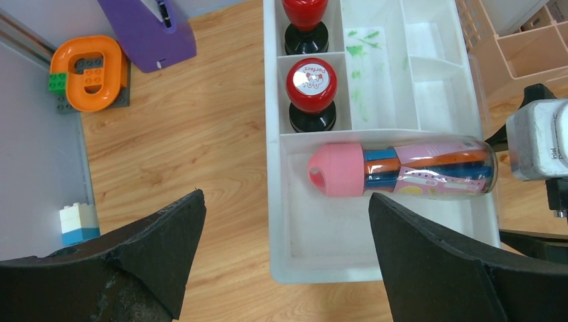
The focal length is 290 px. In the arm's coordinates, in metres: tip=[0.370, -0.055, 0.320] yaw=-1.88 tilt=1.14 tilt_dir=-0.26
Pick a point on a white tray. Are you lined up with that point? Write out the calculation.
White tray: at (408, 98)
Spot straight below the gripper: (297, 213)
Offset right in the image ≈ 0.092 m
Offset up in the image ≈ 0.092 m
Image right, in the arm's axes = (cos(yaw), sin(yaw)) = (cos(-1.88), sin(-1.88)) = (-0.304, -0.953)
Image up, in the arm's axes = (-sin(yaw), cos(yaw)) = (0.953, -0.304)
Move = offset right * image right + offset up * image up = 0.092 * (-0.304, -0.953) + 0.092 * (0.953, -0.304) = (0.060, -0.116) m
Target = tip + move = (0.370, -0.055) + (0.060, -0.116) = (0.430, -0.171) m
Distance to move = sqrt(0.060^2 + (-0.116)^2) = 0.131 m
Lined up (within 0.02 m)? 0.131 >= 0.02, so no
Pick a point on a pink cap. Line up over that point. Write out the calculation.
Pink cap: at (336, 164)
Spot straight below the gripper: (297, 213)
Offset right in the image ≈ 0.030 m
Offset up in the image ≈ 0.033 m
Image right, in the arm's axes = (cos(yaw), sin(yaw)) = (cos(-1.88), sin(-1.88)) = (-0.304, -0.953)
Image up, in the arm's axes = (-sin(yaw), cos(yaw)) = (0.953, -0.304)
Move = offset right * image right + offset up * image up = 0.030 * (-0.304, -0.953) + 0.033 * (0.953, -0.304) = (0.022, -0.039) m
Target = tip + move = (0.370, -0.055) + (0.022, -0.039) = (0.392, -0.094) m
Distance to move = sqrt(0.022^2 + (-0.039)^2) = 0.045 m
Lined up already (within 0.02 m)? 0.045 >= 0.02, so no
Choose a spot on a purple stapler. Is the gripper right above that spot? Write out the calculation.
Purple stapler: at (149, 21)
Spot straight below the gripper: (297, 213)
Offset right in the image ≈ -0.229 m
Offset up in the image ≈ 0.288 m
Image right, in the arm's axes = (cos(yaw), sin(yaw)) = (cos(-1.88), sin(-1.88)) = (-0.304, -0.953)
Image up, in the arm's axes = (-sin(yaw), cos(yaw)) = (0.953, -0.304)
Move = offset right * image right + offset up * image up = -0.229 * (-0.304, -0.953) + 0.288 * (0.953, -0.304) = (0.344, 0.131) m
Target = tip + move = (0.370, -0.055) + (0.344, 0.131) = (0.714, 0.076) m
Distance to move = sqrt(0.344^2 + 0.131^2) = 0.368 m
Lined up (within 0.02 m)? 0.368 >= 0.02, so no
